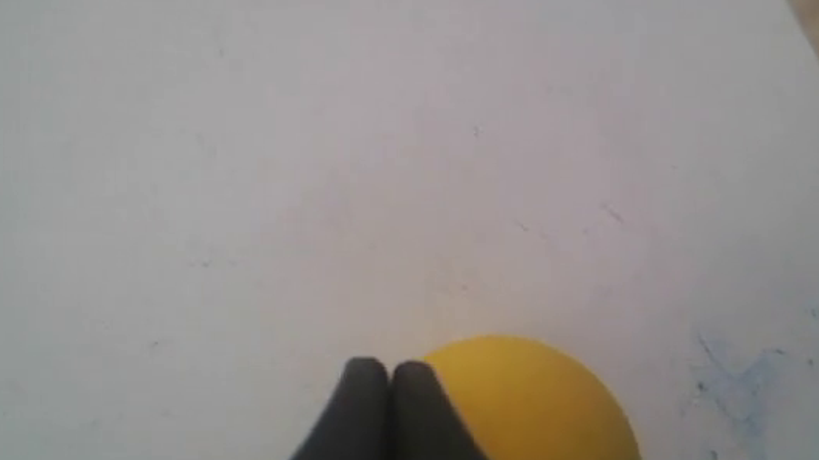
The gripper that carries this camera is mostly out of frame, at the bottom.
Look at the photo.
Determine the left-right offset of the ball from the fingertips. 32 millimetres to the right
